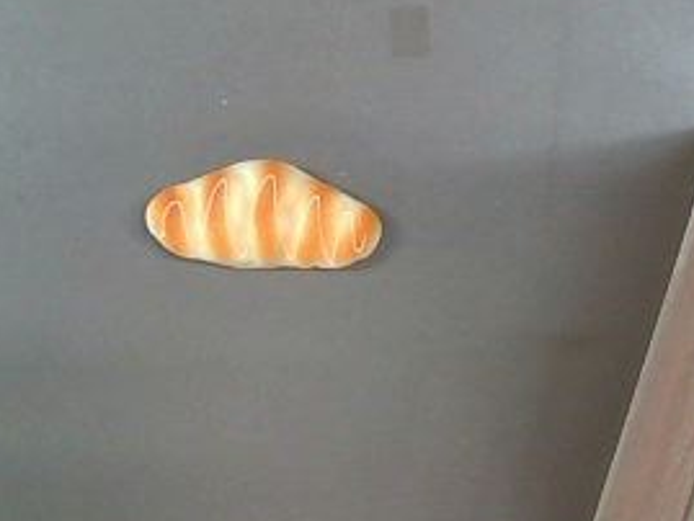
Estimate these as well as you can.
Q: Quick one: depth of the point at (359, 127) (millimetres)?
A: Close to 615 mm.
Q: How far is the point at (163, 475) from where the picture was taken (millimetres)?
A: Approximately 636 mm.
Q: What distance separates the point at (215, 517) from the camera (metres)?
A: Close to 0.636 m.
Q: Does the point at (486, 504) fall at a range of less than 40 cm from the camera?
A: no
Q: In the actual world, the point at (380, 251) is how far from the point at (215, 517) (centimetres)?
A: Just about 19.8 cm.
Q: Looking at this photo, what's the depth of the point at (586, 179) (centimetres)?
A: That's 61.2 cm.
